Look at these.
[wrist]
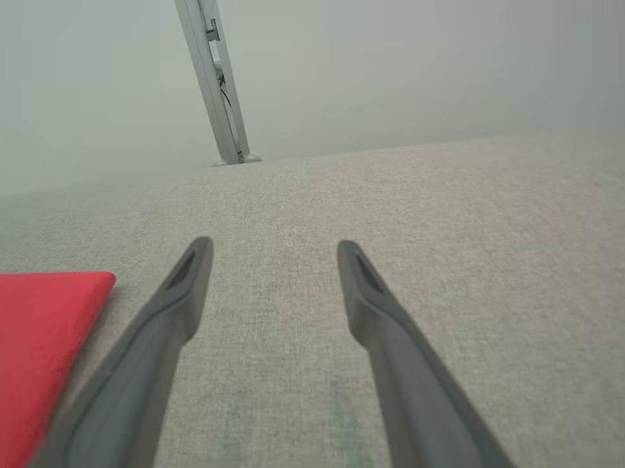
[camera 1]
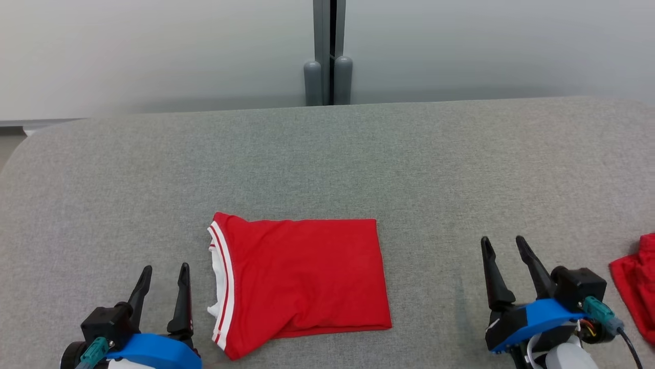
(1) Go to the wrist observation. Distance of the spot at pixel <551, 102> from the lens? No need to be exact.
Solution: 617 mm
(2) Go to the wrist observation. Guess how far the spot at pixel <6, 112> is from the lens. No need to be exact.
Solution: 609 mm
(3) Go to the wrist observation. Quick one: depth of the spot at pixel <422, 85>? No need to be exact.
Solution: 605 mm
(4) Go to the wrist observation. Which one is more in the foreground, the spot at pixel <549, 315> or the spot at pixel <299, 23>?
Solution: the spot at pixel <549, 315>
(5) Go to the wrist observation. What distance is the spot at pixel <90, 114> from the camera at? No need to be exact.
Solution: 617 mm
